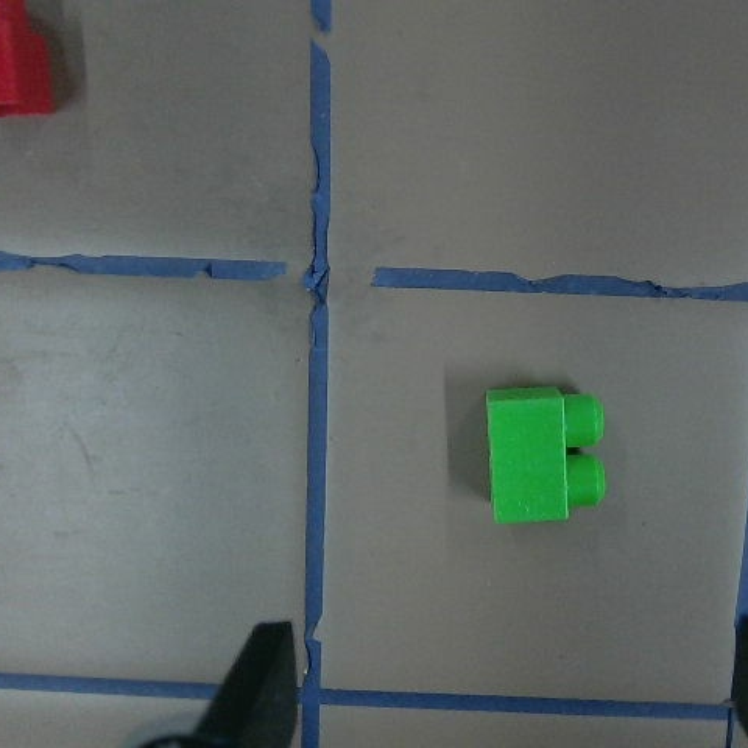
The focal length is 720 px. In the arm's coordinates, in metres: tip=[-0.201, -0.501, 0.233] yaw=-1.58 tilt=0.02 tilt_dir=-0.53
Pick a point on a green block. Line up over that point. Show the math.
Green block: at (533, 421)
Spot straight below the gripper: (481, 446)
Gap right in the image: about 0.025 m
Gap up in the image: about 0.018 m
Image right, in the arm's axes = (cos(yaw), sin(yaw)) = (cos(-1.58), sin(-1.58)) = (-0.009, -1.000)
Image up, in the arm's axes = (-sin(yaw), cos(yaw)) = (1.000, -0.009)
Move = gap right * image right + gap up * image up = 0.025 * (-0.009, -1.000) + 0.018 * (1.000, -0.009) = (0.018, -0.025) m
New position = tip + move = (-0.201, -0.501) + (0.018, -0.025) = (-0.183, -0.526) m
Distance to move = sqrt(0.018^2 + (-0.025)^2) = 0.031 m
Lined up before the move (within 0.02 m)? 0.031 >= 0.02, so no
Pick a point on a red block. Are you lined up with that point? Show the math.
Red block: at (3, 58)
Spot straight below the gripper: (481, 446)
Gap right in the image: about -0.216 m
Gap up in the image: about 0.194 m
Image right, in the arm's axes = (cos(yaw), sin(yaw)) = (cos(-1.58), sin(-1.58)) = (-0.009, -1.000)
Image up, in the arm's axes = (-sin(yaw), cos(yaw)) = (1.000, -0.009)
Move = gap right * image right + gap up * image up = -0.216 * (-0.009, -1.000) + 0.194 * (1.000, -0.009) = (0.196, 0.214) m
New position = tip + move = (-0.201, -0.501) + (0.196, 0.214) = (-0.005, -0.287) m
Distance to move = sqrt(0.196^2 + 0.214^2) = 0.290 m
Lined up (within 0.02 m)? 0.290 >= 0.02, so no
